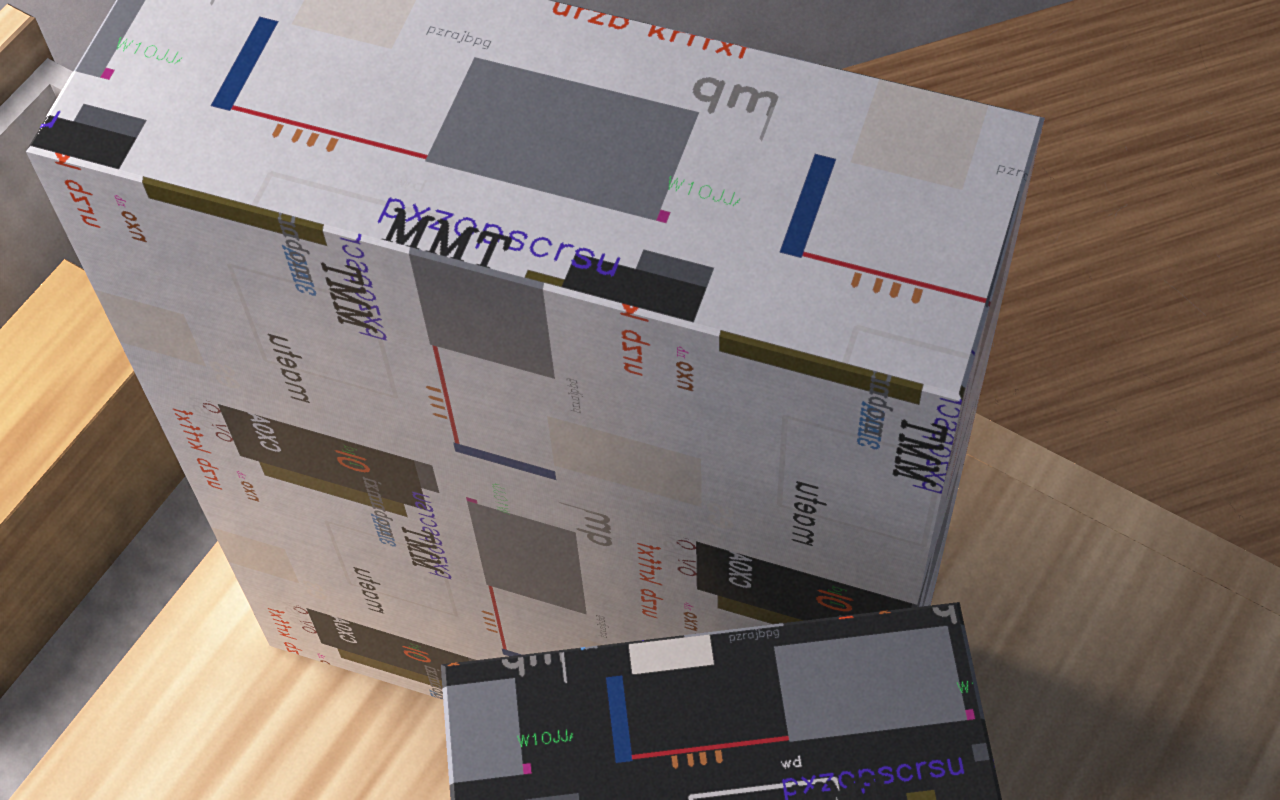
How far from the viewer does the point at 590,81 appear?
13.46 inches

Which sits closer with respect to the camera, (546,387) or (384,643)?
(546,387)

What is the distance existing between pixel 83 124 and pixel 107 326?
1.000 ft

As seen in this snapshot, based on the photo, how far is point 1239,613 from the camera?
523 mm

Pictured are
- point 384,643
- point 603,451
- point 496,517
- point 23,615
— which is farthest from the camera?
point 23,615

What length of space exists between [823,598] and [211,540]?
34.0cm

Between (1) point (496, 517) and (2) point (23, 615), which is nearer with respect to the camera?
(1) point (496, 517)

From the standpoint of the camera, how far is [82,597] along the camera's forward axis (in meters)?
0.664

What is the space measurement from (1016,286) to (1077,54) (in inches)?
6.23

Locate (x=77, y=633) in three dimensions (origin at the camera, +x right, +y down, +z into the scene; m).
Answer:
(-0.186, 0.077, 0.660)

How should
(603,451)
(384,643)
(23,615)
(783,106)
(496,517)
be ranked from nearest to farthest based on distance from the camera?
1. (783,106)
2. (603,451)
3. (496,517)
4. (384,643)
5. (23,615)

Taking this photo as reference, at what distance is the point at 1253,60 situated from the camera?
1.089 m

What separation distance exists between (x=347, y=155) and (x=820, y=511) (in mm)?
104

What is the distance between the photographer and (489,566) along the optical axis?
0.430 meters

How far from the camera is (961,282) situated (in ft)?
1.048

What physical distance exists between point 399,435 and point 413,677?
0.454ft

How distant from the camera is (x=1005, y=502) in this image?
54.2cm

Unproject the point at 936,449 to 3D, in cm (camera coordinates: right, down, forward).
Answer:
(4.8, 0.8, 32.5)

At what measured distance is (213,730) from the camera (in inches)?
20.32

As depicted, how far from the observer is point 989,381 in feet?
3.260

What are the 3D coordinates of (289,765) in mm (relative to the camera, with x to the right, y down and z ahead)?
(-90, 94, 511)

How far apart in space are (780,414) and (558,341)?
3.9 cm
